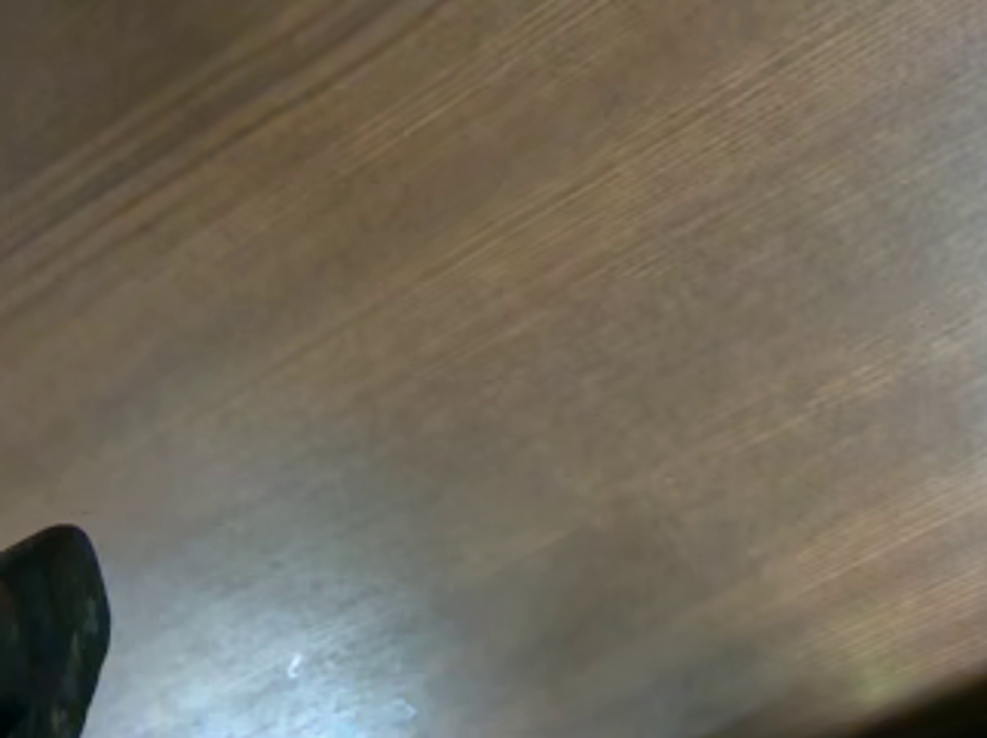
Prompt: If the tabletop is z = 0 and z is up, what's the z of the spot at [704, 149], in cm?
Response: Relative to the tabletop, the height of the spot at [704, 149] is 0.0 cm.

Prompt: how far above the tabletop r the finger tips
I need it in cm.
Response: The tool tip's height over the tabletop is 23.8 cm.

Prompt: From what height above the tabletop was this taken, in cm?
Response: The camera is 31.9 cm above the tabletop.

